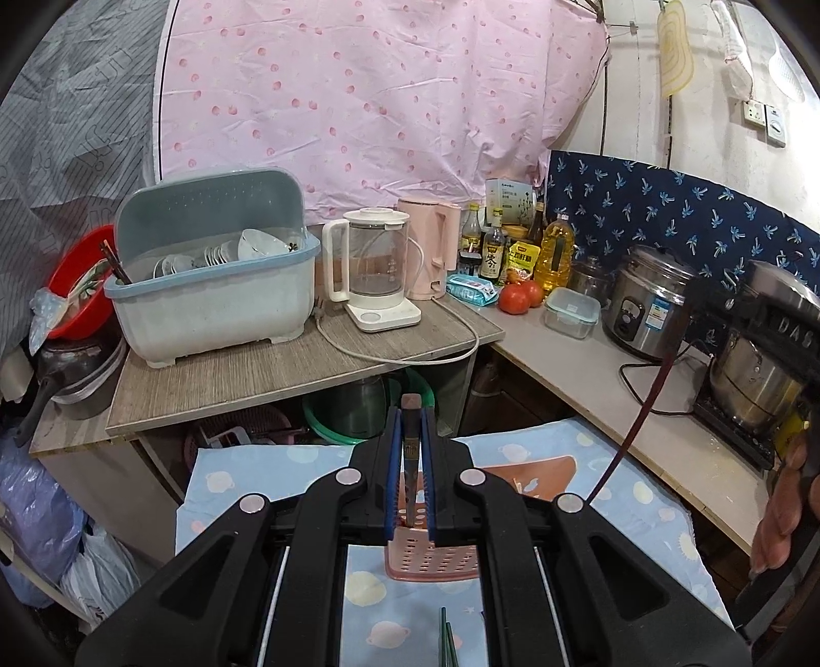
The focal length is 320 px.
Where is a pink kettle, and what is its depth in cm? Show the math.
Position in the image: (431, 247)
Opposite edges: (421, 300), (430, 202)
Apparent span = √((430 - 421)² + (300 - 202)²) = 98 px
Real span ≈ 23.8 cm
Distance = focal length · real span / apparent span = 320 · 23.8 / 98 = 77.7 cm
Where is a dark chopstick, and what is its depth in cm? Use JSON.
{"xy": [410, 452], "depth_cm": 11.8}
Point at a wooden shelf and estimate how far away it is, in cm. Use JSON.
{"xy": [287, 370], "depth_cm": 49.8}
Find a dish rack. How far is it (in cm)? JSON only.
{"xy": [210, 288], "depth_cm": 41.8}
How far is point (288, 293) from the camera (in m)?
0.51
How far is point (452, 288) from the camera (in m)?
0.87
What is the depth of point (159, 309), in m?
0.38
